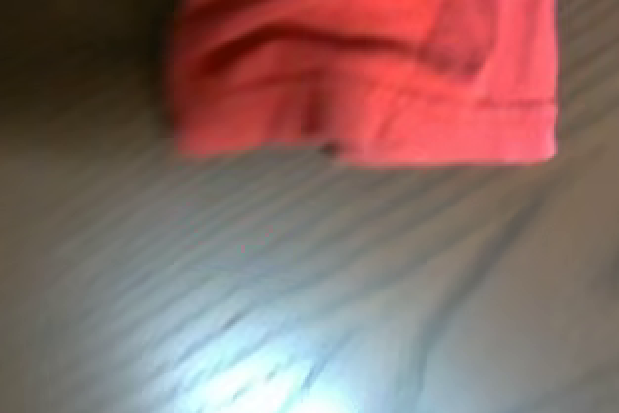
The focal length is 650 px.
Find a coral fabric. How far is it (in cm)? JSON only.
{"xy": [364, 42], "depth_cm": 18.9}
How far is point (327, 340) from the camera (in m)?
0.206
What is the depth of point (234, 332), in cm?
19.8
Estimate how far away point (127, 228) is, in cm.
18.4
